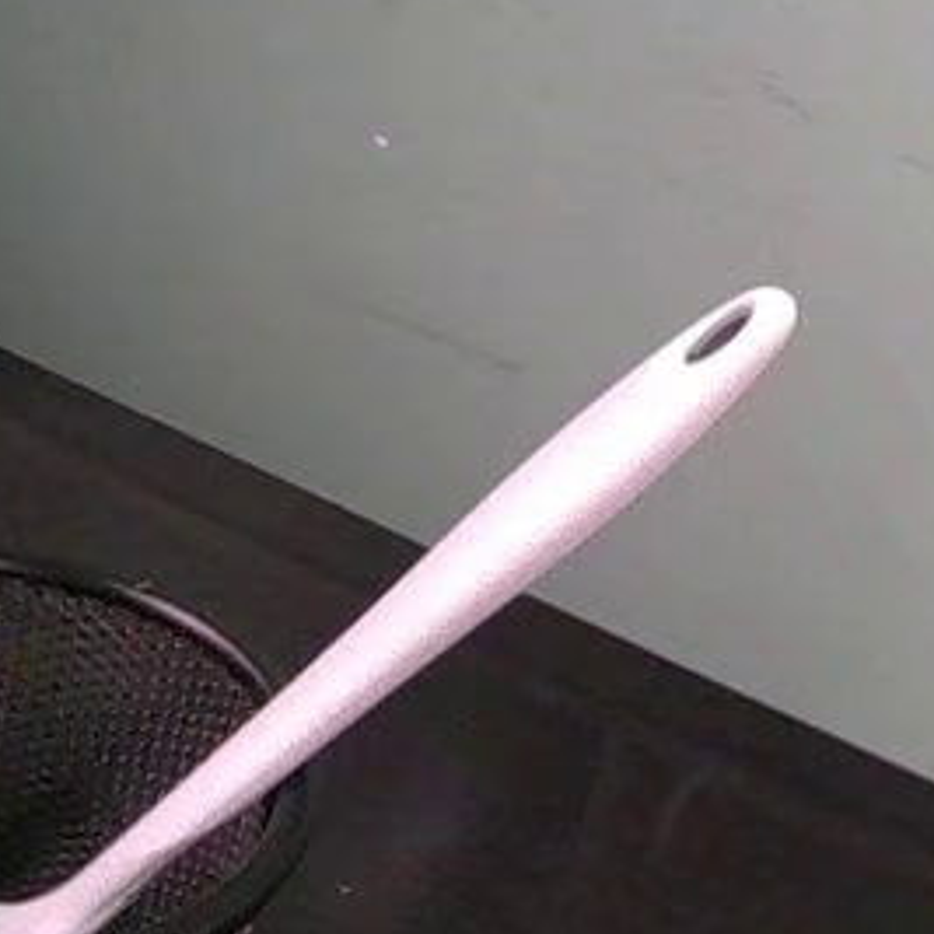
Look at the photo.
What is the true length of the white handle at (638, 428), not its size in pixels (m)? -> 0.131
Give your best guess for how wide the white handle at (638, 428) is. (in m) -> 0.011
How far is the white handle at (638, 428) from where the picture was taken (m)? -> 0.173
